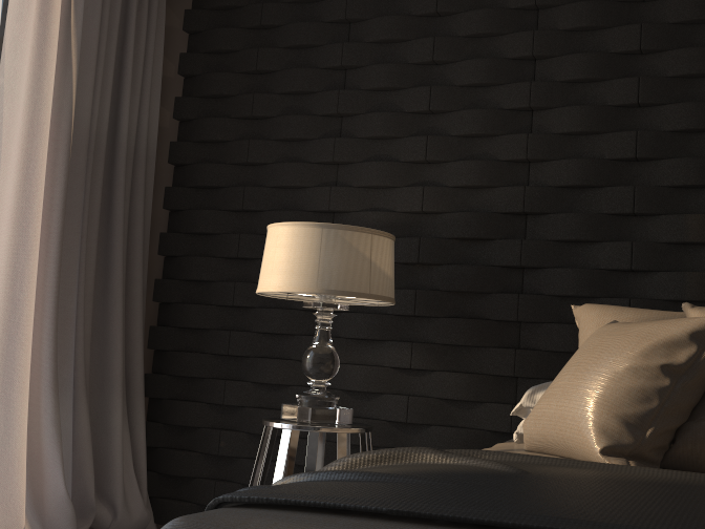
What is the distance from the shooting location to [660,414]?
6.65 ft

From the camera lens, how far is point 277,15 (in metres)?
3.92

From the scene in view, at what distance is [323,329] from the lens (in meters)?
3.08

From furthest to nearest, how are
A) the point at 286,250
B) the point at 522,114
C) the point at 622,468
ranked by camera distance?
the point at 522,114
the point at 286,250
the point at 622,468

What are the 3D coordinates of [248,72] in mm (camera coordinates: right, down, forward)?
(-443, -819, 3974)

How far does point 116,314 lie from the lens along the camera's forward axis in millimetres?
3719

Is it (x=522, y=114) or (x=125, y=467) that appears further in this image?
(x=125, y=467)

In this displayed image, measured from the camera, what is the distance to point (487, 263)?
11.2 ft

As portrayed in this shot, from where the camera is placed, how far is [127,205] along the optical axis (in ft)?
12.8

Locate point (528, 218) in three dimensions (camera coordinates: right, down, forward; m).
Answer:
(0.65, -0.17, 3.38)

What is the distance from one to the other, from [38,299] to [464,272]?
5.01ft

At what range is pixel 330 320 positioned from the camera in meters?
3.09

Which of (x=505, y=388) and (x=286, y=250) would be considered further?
(x=505, y=388)

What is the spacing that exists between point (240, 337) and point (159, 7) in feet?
5.05

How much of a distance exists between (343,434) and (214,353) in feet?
3.56

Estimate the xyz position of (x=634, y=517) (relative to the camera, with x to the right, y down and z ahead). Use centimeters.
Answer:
(41, 37, 132)

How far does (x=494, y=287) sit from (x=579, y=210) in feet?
1.37

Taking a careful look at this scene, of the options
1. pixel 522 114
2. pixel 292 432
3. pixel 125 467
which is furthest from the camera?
pixel 125 467

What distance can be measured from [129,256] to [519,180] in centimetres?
167

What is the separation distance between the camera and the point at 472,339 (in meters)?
3.36

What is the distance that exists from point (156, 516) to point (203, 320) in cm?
81

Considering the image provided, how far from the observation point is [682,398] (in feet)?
6.71

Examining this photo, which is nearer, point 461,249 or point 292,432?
point 292,432
